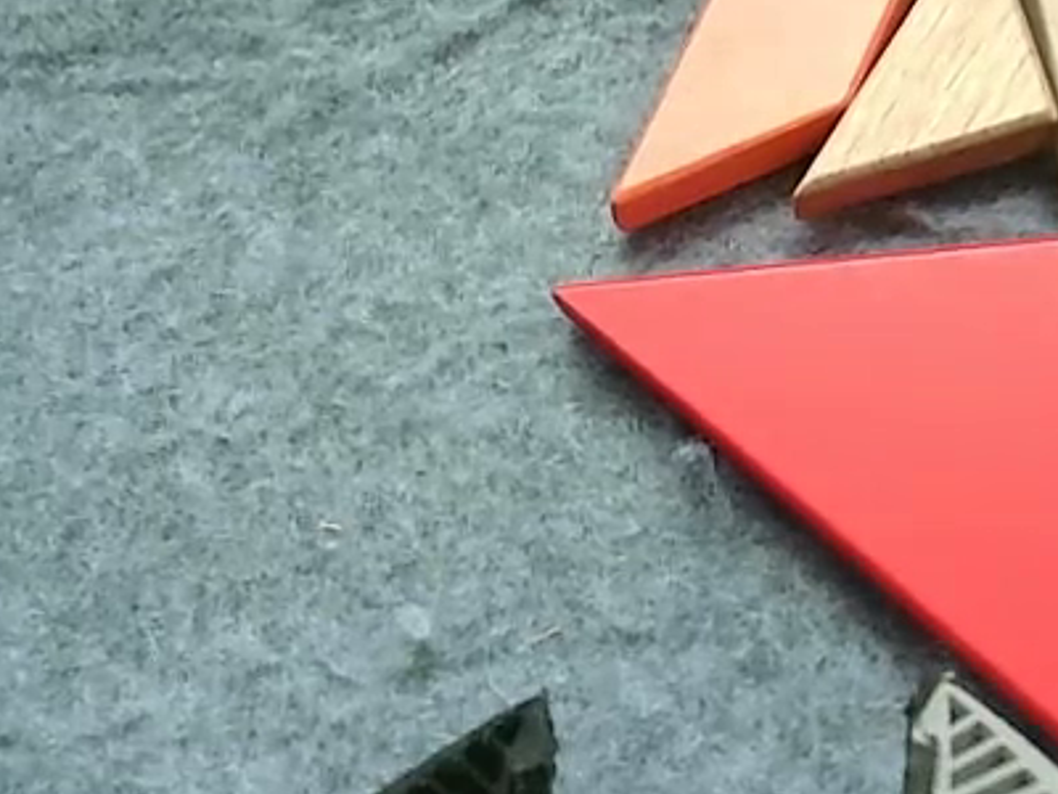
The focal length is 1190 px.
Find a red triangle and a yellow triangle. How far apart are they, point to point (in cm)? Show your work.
Red triangle: pixel (908, 395), depth ≈ 14.8 cm
Yellow triangle: pixel (953, 99), depth ≈ 15.4 cm
Offset in the image plane ≈ 3.9 cm
Depth offset = 15.4 - 14.8 = 0.6 cm
Distance = √(offset in the image plane² + depth offset²) = √(3.9² + 0.6²) = 3.9 cm
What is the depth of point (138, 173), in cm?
19.1
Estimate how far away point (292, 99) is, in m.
0.187
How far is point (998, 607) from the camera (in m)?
0.141
